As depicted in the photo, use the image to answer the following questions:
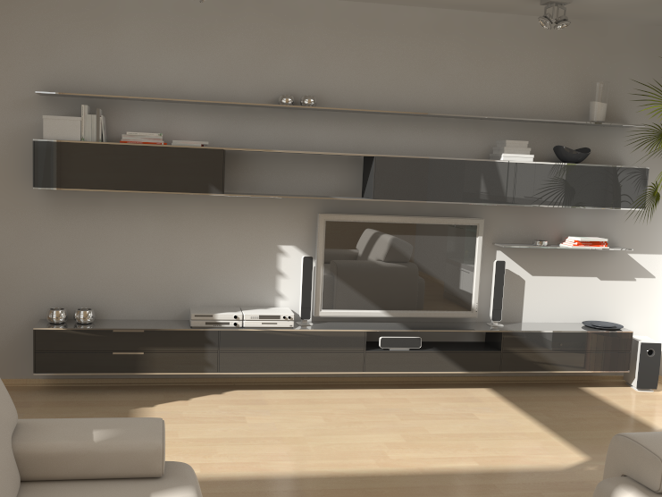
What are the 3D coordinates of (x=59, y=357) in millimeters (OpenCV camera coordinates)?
(-1762, 704, 5066)

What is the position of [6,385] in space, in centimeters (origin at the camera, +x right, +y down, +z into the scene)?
(-220, 93, 527)

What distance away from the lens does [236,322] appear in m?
5.32

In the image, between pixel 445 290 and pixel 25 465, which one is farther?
pixel 445 290

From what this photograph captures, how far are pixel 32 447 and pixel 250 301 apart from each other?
2.94m

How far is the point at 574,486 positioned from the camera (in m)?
4.06

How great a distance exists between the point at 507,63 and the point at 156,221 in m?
2.75

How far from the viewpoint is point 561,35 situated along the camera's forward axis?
5.85 m

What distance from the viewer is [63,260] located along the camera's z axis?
5.30 metres

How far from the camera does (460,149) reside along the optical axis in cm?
579

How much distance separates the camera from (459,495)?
12.7 feet

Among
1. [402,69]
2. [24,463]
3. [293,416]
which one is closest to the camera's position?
[24,463]

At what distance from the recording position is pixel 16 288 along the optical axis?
5252mm

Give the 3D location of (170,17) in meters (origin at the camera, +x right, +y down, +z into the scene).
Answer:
(-1.07, -1.53, 5.27)

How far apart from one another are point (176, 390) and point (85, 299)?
88cm

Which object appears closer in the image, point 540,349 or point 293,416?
point 293,416

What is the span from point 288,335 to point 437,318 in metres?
1.21

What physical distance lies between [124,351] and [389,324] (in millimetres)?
1877

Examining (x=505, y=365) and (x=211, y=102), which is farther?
(x=505, y=365)

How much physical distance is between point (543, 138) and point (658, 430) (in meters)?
2.20

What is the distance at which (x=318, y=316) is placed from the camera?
571 cm

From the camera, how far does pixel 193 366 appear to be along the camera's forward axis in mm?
5253

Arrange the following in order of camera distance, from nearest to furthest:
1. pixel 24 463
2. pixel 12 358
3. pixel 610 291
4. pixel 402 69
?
pixel 24 463 → pixel 12 358 → pixel 402 69 → pixel 610 291
